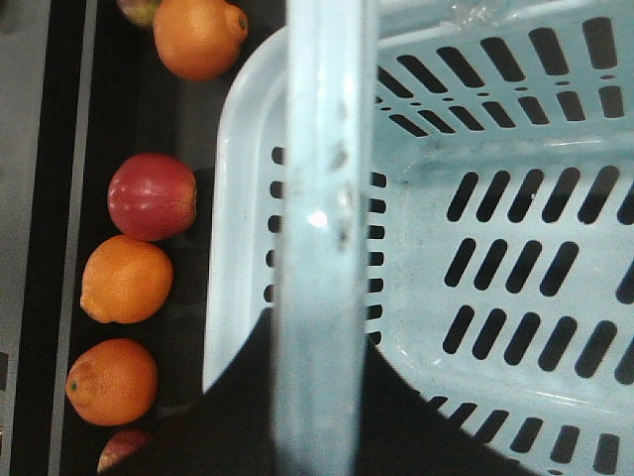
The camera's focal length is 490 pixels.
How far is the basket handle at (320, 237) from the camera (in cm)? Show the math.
True size ≈ 1.3 cm
Opposite edges: (281, 236), (366, 239)
Apparent size = √((366 - 281)² + (239 - 236)²) = 85 px
Distance = focal length × true size / apparent size = 490 × 1.3 / 85 = 7.5 cm
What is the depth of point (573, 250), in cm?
26.7
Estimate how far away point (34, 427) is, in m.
0.61
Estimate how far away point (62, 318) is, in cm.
55.7
